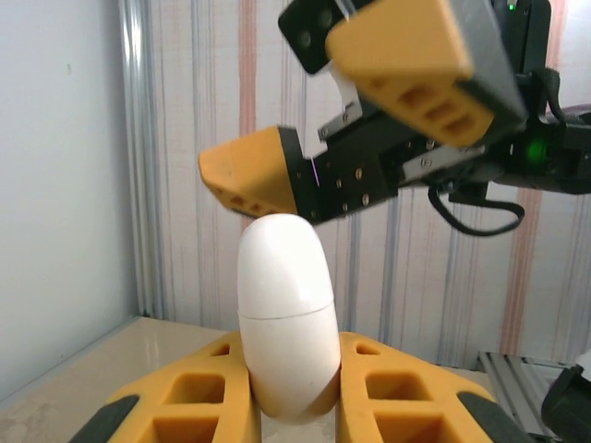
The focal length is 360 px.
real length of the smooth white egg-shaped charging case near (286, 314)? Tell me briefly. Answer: In real life, the smooth white egg-shaped charging case near (286, 314) is about 4.2 cm long.
